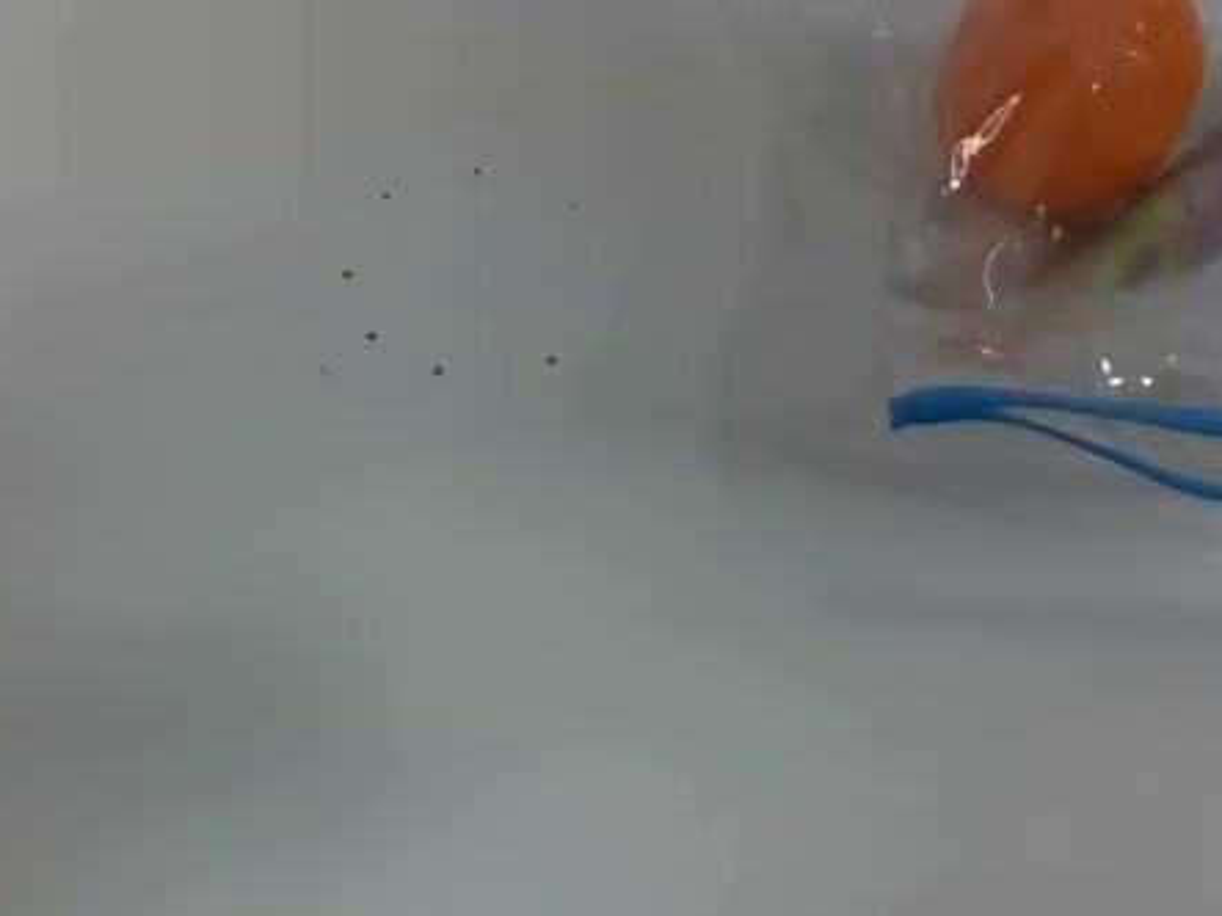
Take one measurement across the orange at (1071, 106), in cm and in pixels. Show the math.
Physical size ~ 5.8 cm
Edges: (936, 106), (1193, 106)
Size in pixels = 1193 - 936 = 257 px
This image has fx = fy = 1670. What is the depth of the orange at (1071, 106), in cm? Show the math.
Depth = focal length * physical size / size in pixels = 1670 * 5.8 / 257 = 37.7 cm
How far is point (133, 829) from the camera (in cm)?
34.6
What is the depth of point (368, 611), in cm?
36.8
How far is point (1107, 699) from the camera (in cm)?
36.4
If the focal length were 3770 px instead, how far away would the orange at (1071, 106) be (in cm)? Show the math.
Depth = focal length * physical size / size in pixels = 3770 * 5.8 / 257 = 85.1 cm
